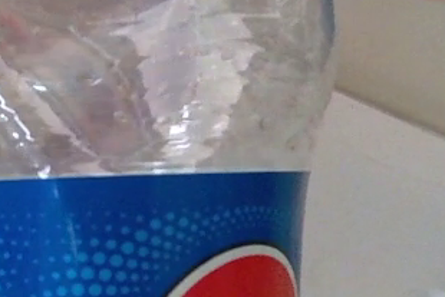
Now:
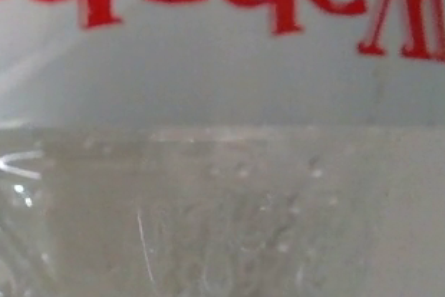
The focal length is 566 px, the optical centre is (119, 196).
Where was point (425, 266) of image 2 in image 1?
out of view
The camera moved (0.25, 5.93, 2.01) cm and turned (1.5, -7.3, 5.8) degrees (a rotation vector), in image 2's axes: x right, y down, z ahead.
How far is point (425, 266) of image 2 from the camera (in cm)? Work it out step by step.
Match in image 1: out of view, so can't triangulate
Depth by eye ≈ 38.2 cm
